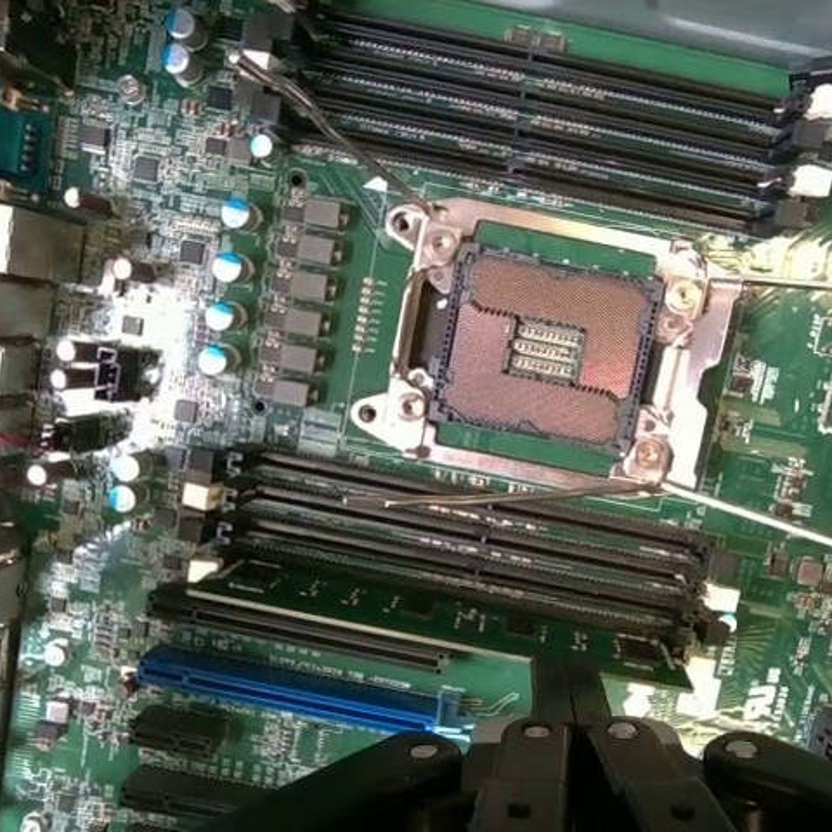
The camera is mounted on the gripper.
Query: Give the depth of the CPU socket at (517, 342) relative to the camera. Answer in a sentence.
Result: That's 19.8 cm.
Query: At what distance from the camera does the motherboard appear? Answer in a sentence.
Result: It's roughly 19.7 cm from the lens.
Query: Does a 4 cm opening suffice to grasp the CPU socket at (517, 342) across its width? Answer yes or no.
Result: no
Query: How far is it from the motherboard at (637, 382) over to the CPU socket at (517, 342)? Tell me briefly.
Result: Around 3.6 cm.
